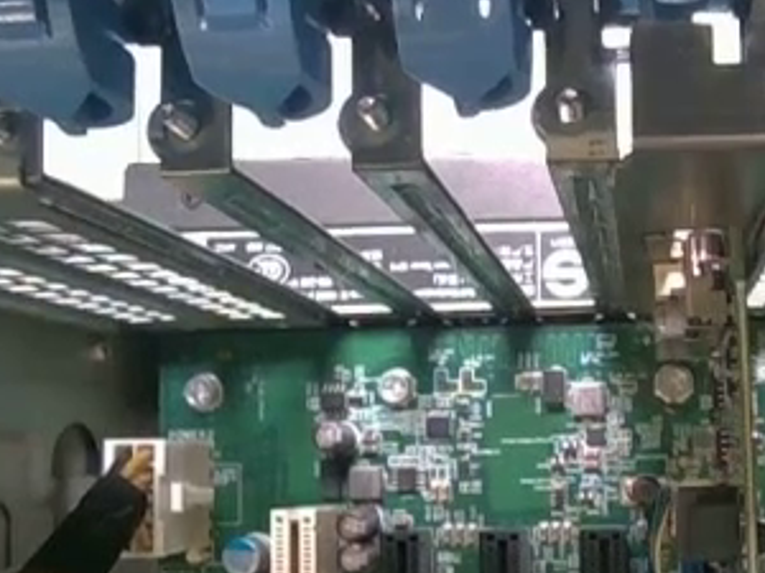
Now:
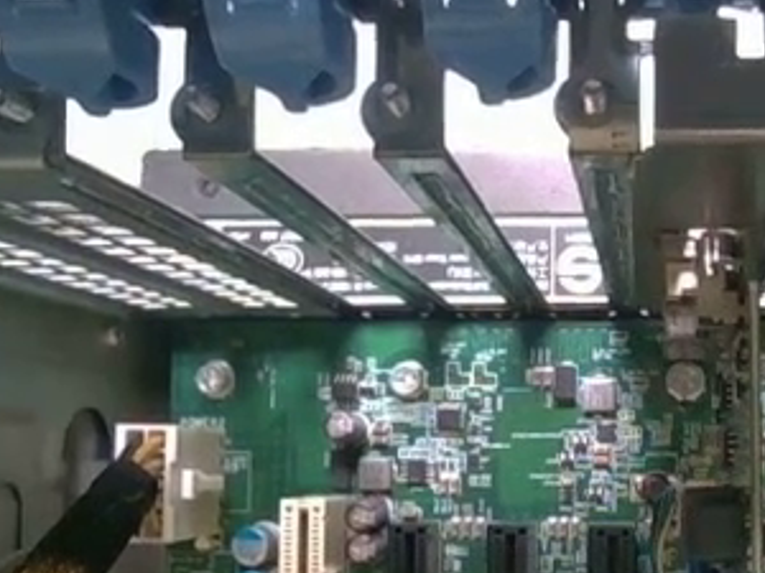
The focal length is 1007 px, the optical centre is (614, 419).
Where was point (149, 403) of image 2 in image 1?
[137, 418]
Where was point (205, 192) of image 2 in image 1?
[187, 204]
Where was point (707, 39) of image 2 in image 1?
[683, 46]
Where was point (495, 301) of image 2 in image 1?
[482, 307]
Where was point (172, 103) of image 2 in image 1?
[148, 121]
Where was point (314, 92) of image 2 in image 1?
[291, 108]
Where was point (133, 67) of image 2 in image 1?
[109, 86]
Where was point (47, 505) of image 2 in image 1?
[36, 522]
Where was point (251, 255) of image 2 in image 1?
[235, 268]
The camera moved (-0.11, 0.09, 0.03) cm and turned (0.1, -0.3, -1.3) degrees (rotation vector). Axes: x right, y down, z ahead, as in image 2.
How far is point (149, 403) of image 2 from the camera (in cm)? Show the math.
Match in image 1: (137, 418)
Lens distortion: small
Corrected for the turn = (137, 418) rotated by (-0.1, 0.3, 1.3) degrees = (144, 409)
Parallax in y = 409 − 403 = 6 px, too small to triangulate
Depth by eye ≈ 21.9 cm
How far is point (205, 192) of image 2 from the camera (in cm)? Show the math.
Match in image 1: (187, 204)
Lens distortion: small
Corrected for the turn = (187, 204) rotated by (-0.1, 0.3, 1.3) degrees = (198, 197)
Parallax in x = 198 − 205 = -7 px, too small to triangulate
Depth by eye ≈ 12.5 cm
